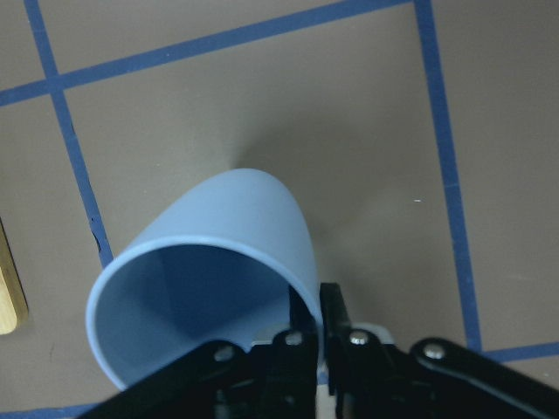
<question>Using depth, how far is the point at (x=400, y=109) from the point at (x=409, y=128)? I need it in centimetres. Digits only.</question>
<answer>1.3</answer>
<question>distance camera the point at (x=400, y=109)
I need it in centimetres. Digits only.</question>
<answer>24.9</answer>
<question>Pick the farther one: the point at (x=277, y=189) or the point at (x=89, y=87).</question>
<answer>point at (x=89, y=87)</answer>
